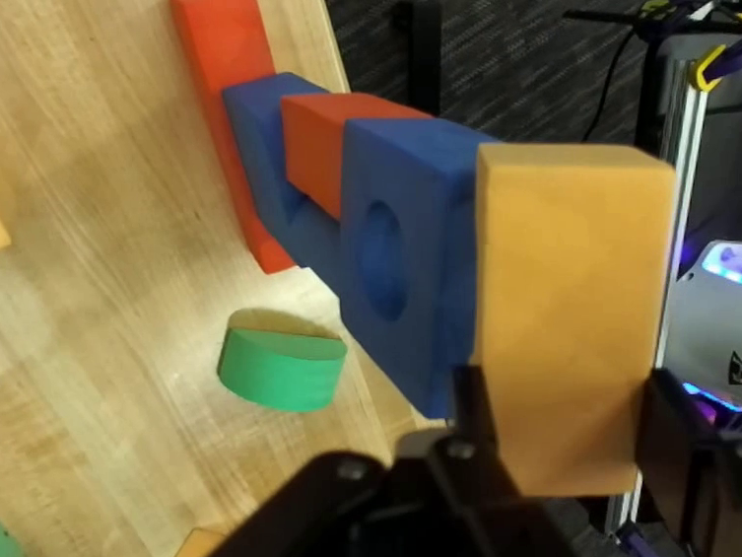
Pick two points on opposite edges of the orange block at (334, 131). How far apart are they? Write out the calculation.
Physical span ≈ 5.1 cm
Edge pixels: (289, 182), (368, 94)
Apparent span = √((368 - 289)² + (182 - 94)²) = 118 px
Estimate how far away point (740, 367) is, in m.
0.73
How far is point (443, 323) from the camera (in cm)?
20.2
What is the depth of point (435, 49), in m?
1.42
